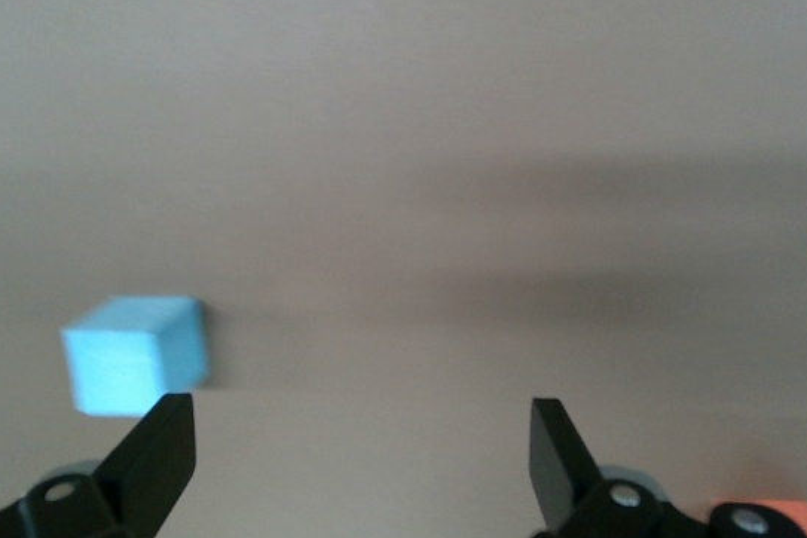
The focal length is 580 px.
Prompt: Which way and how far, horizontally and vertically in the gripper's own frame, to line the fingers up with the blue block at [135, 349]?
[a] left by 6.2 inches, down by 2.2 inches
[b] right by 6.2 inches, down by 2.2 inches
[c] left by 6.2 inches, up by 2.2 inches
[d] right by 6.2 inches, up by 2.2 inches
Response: a

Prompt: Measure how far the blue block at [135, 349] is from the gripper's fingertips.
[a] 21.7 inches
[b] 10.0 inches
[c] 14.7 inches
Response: b

